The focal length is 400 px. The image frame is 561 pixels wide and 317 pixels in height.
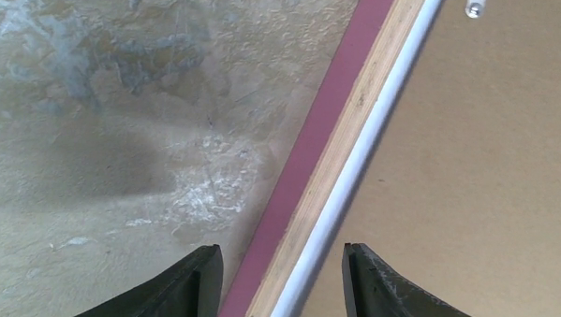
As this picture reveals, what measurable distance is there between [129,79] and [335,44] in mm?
85

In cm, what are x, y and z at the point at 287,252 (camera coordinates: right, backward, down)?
(0.4, -19.7, 4.7)

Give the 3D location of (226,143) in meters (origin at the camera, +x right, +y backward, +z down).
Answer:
(-0.022, -0.169, -0.006)

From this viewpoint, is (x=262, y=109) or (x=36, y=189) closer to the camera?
(x=36, y=189)

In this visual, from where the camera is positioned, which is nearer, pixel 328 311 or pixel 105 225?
pixel 105 225

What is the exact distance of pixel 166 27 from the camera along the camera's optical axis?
14.1 cm

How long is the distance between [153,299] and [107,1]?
0.304 ft

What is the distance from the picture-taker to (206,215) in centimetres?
17.9

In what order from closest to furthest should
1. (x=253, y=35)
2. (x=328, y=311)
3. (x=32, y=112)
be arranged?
(x=32, y=112) → (x=253, y=35) → (x=328, y=311)

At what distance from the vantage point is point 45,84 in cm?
13.1

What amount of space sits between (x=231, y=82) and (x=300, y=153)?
4.6 centimetres

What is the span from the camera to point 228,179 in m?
0.177

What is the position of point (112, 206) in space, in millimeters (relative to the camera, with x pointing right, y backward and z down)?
(-64, -158, 19)

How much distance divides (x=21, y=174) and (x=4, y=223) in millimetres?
20

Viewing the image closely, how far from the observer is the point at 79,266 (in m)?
0.160

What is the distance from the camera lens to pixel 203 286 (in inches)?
4.65

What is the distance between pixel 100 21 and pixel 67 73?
0.063ft

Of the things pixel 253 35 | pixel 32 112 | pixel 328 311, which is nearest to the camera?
pixel 32 112

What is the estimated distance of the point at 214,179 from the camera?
6.84 inches

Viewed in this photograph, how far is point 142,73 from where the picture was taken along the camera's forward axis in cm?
14.3

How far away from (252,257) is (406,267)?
0.096m

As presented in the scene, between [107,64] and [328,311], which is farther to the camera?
[328,311]

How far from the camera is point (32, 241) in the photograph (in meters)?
0.148
